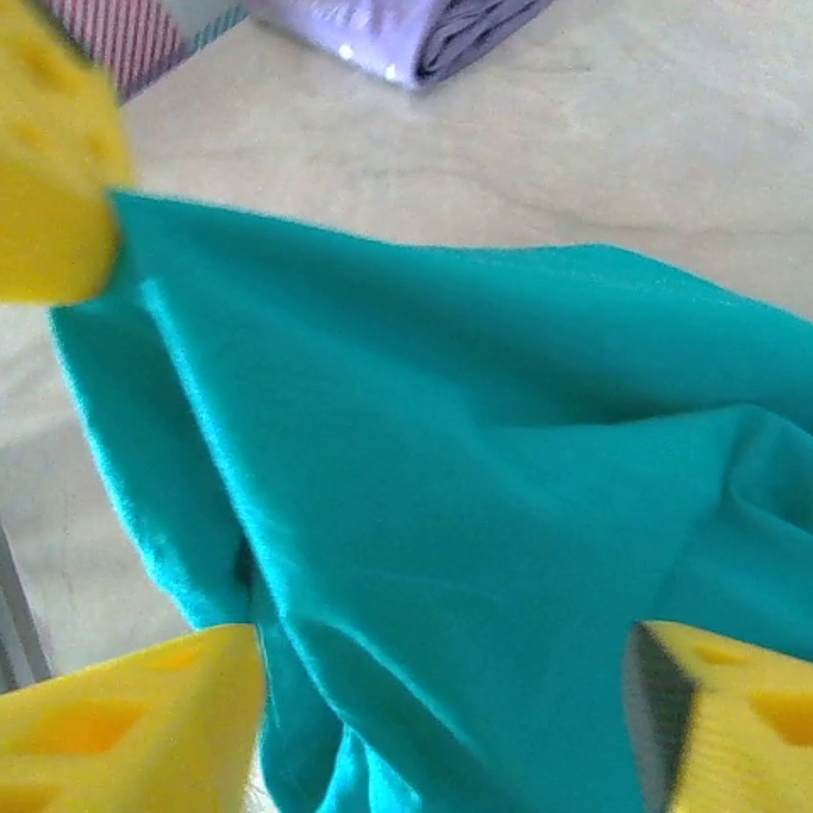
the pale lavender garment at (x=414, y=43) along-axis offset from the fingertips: 17.2 in
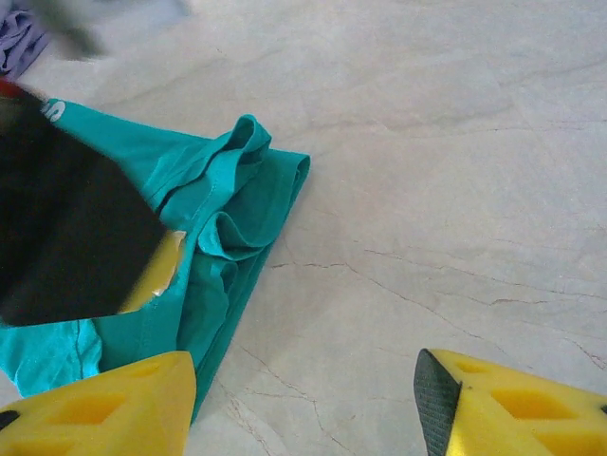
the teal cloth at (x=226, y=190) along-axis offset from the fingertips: 6.7 in
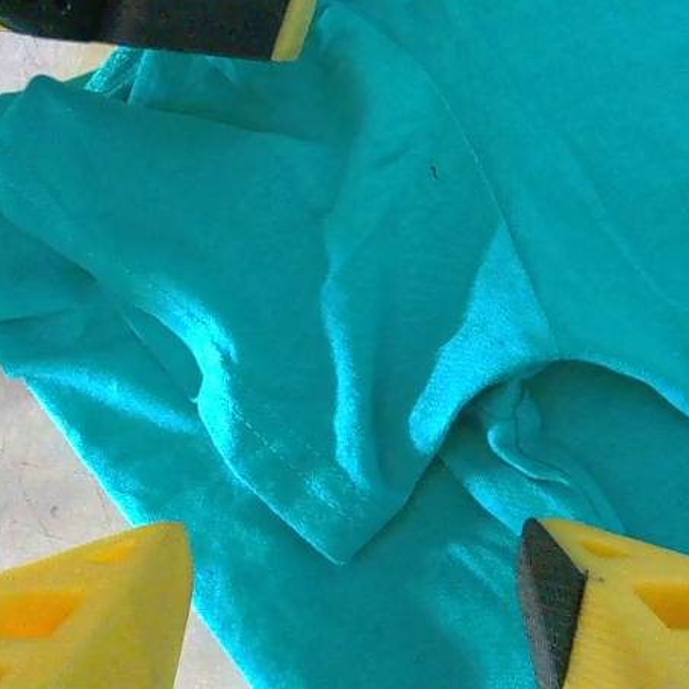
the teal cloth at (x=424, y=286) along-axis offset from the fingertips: 2.6 in
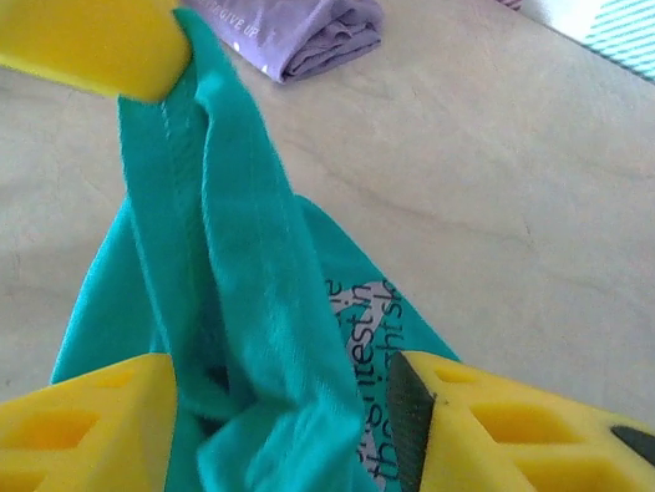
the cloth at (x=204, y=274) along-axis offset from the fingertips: 0.9 in
